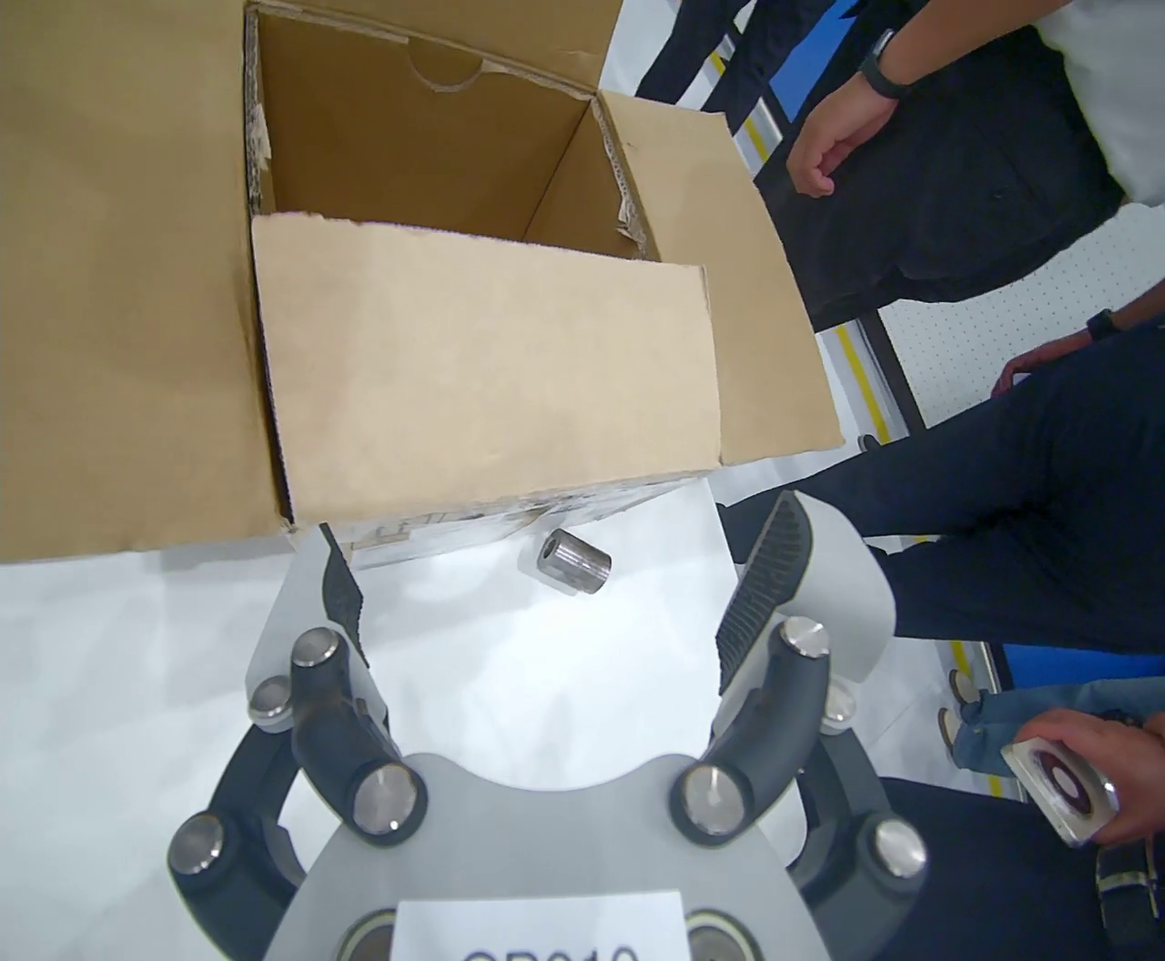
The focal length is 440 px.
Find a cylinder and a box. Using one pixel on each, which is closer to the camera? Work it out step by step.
Cylinder: pixel (574, 564), depth ≈ 33.9 cm
Box: pixel (474, 363), depth ≈ 18.9 cm
Comparison: 18.9 < 33.9
Closer to the camera: box
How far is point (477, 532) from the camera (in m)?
0.273
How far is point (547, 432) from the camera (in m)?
0.205
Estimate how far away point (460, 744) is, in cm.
30.1
